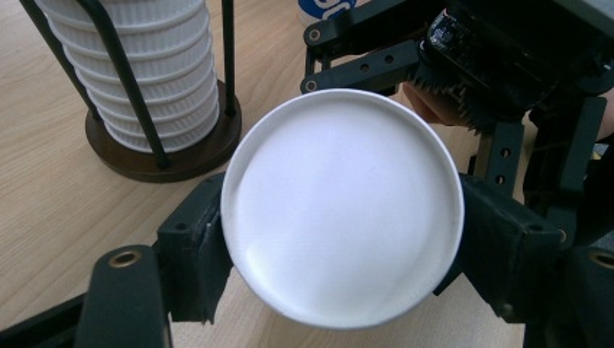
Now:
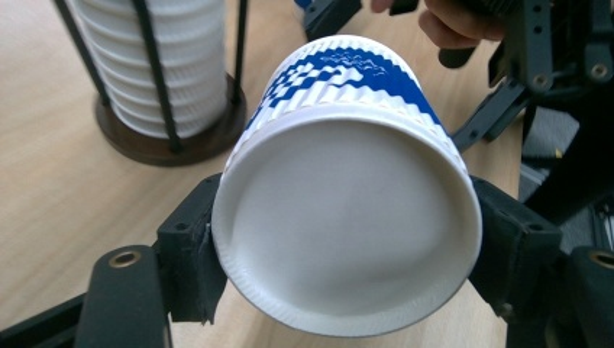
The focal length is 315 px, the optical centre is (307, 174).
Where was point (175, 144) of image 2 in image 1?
[163, 160]
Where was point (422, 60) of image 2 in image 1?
hidden
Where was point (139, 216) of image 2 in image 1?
[124, 235]
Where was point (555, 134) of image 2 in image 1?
hidden
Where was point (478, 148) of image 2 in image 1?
hidden
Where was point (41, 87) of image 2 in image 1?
[38, 102]
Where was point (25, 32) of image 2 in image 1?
[28, 47]
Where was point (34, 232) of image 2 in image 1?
[17, 252]
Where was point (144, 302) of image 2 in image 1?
on the gripper
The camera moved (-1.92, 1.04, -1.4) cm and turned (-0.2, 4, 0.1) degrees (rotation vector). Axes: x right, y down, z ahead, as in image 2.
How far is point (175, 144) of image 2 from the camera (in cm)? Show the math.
Same point in image 1: (163, 160)
Lens distortion: small
With the camera's turn undone = (163, 160) rotated by (0.2, -4, -0.1) degrees = (135, 159)
Parallax in x = 135 - 175 = -40 px
Pixels from centre = 135 - 307 = -172 px
Depth = (focal length * move right - pixels from centre * move ahead) / parallax = (315 * (-1.92) - (-172) * (-1.4)) / (-40) = (-604.8 - 240.8) / (-40) = -845.6 / (-40) = 21.1 cm
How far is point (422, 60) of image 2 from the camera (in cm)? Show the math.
Same point in image 1: hidden, so can't triangulate
Depth by eye ~ 37.3 cm
